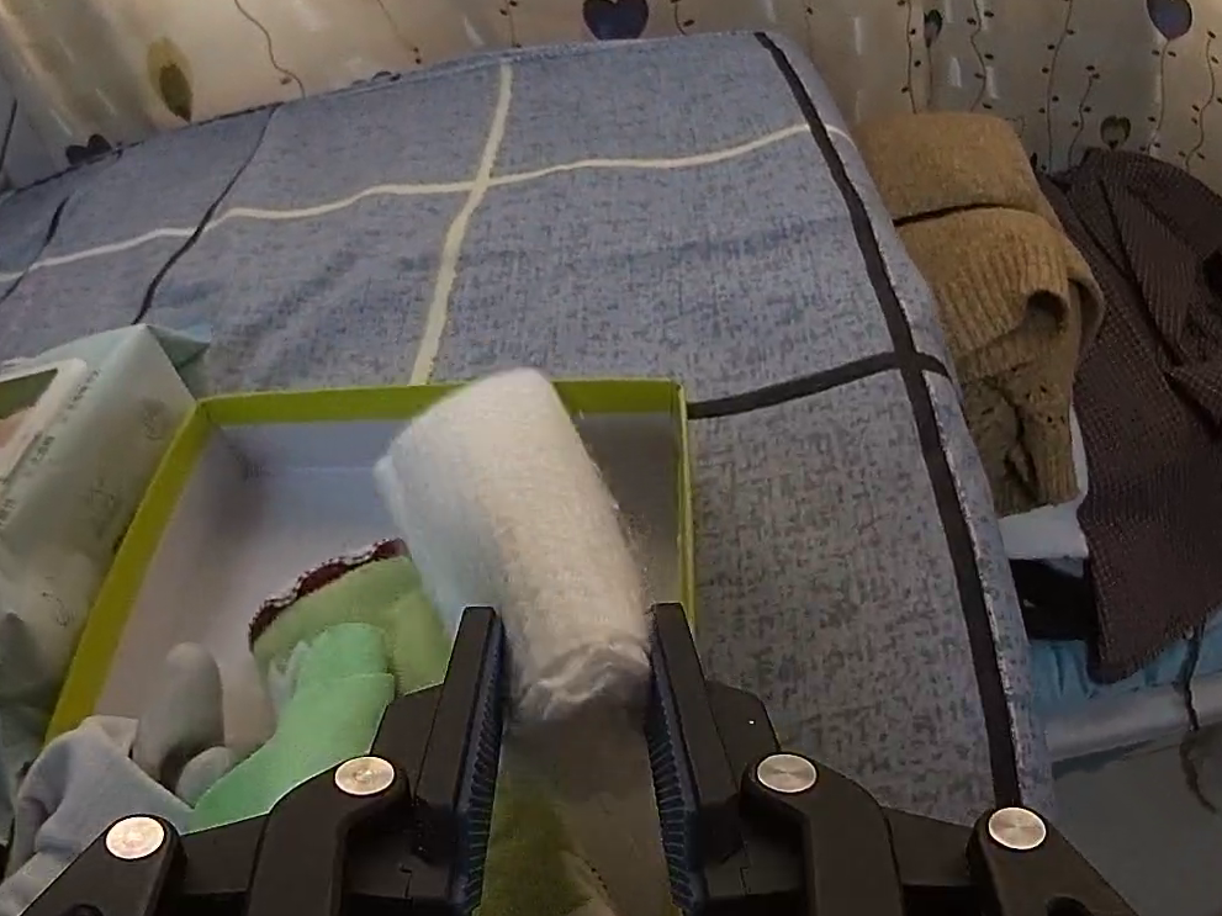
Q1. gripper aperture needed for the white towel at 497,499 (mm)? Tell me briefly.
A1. The true width of the white towel at 497,499 is 37 mm.

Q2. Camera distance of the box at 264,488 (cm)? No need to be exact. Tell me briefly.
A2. The box at 264,488 lies at roughly 23 cm from the camera.

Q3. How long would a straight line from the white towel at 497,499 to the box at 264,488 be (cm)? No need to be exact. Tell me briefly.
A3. The white towel at 497,499 and the box at 264,488 sit about 13 cm from each other.

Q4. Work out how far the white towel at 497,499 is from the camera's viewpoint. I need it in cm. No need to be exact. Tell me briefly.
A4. Seen from the camera, the white towel at 497,499 lies at a depth of 13 cm.

